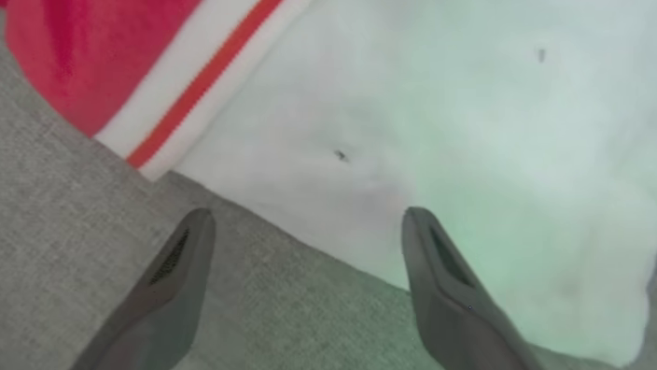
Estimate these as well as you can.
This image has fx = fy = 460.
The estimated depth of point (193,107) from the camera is 4 in.
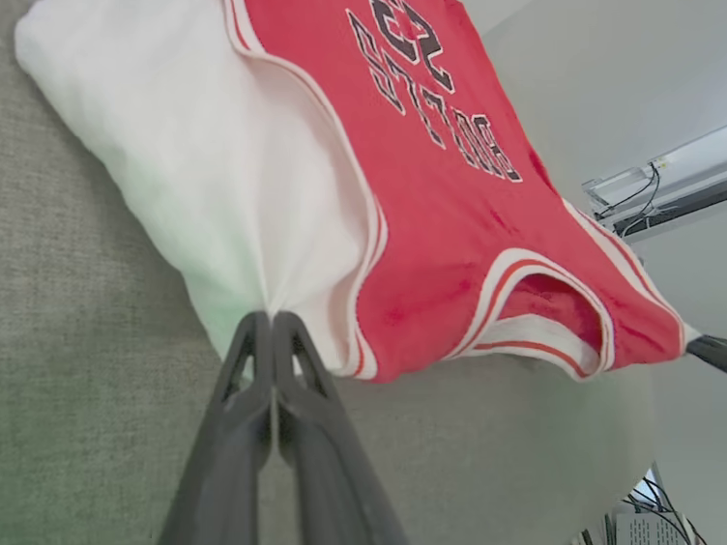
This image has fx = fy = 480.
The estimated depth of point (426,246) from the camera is 8 in.
